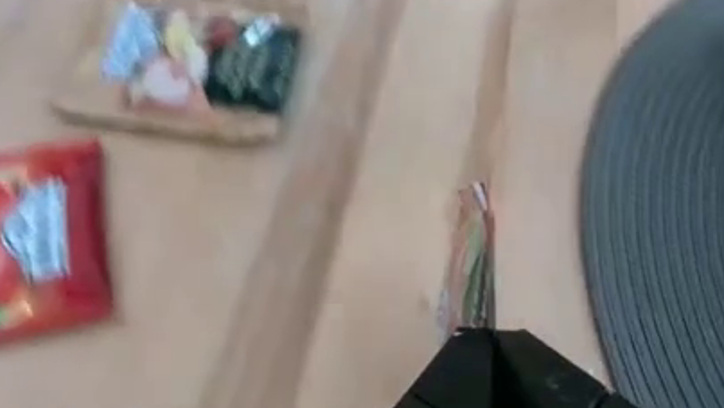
Of the two, the surface at (426, 124) and the surface at (69, 403), the one nearest the camera is the surface at (69, 403).
From where the picture was taken, the surface at (545, 389) is about 7.3 centimetres away.
Comparing the surface at (52, 15) and the surface at (500, 356), the more distant object is the surface at (52, 15).
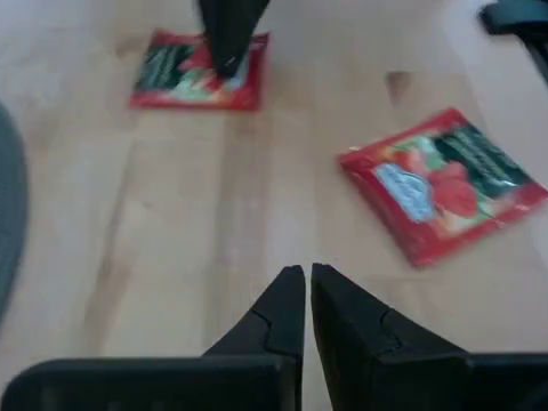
Of the two, the surface at (349, 293) and the surface at (31, 27), the one nearest the camera is the surface at (349, 293).
From where the picture was taken, the surface at (291, 38) is about 24.3 centimetres away.
Comparing the surface at (530, 127) and the surface at (162, 24), the more distant object is the surface at (162, 24).
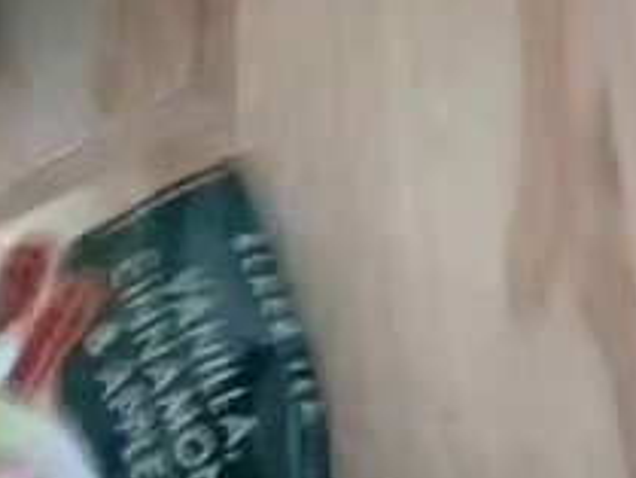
Of the two, the surface at (244, 430) and the surface at (132, 101), the one nearest the camera is the surface at (244, 430).
From where the picture was taken, the surface at (549, 318) is about 10.8 centimetres away.
Comparing the surface at (275, 47) and the surface at (457, 315), the more distant object is the surface at (275, 47).
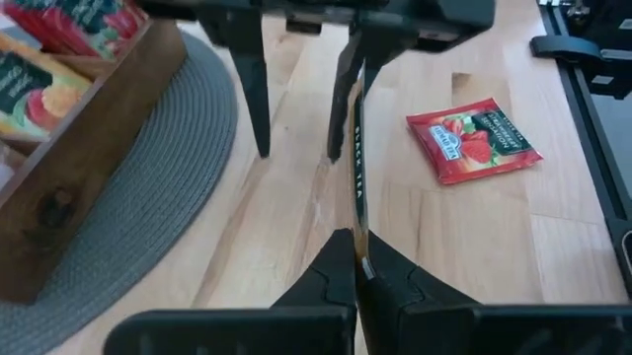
Of the two, the surface at (209, 199) and the surface at (485, 23), the one nearest the camera is the surface at (485, 23).
From where the picture was taken, the surface at (604, 177) is about 21.2 centimetres away.
Comparing the surface at (496, 185) and the surface at (264, 78), the more distant object is the surface at (496, 185).
